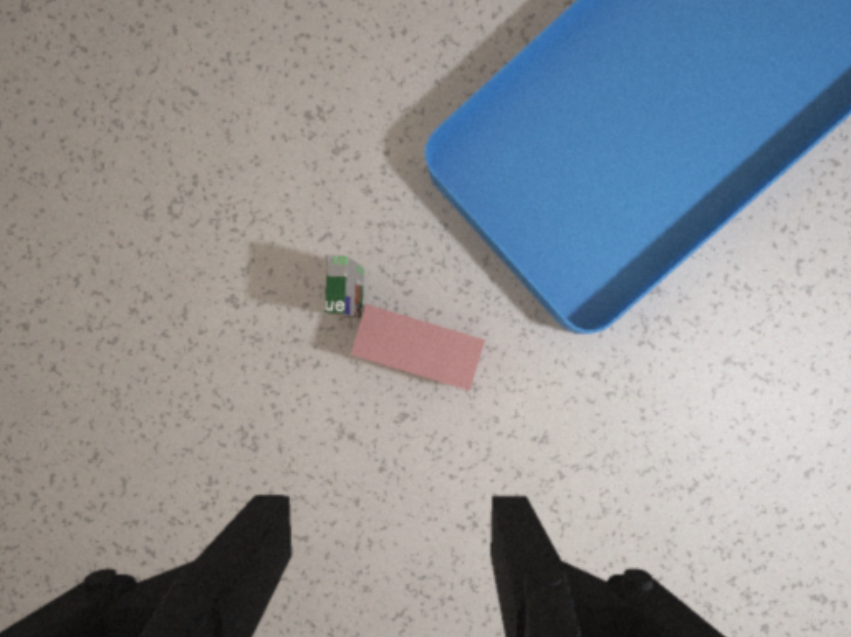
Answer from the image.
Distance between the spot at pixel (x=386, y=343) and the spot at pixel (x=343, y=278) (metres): 0.055
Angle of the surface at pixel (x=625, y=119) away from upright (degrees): 90
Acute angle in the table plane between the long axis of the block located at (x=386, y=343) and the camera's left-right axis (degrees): 17
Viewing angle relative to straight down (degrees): 6
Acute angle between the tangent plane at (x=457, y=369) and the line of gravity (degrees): 90
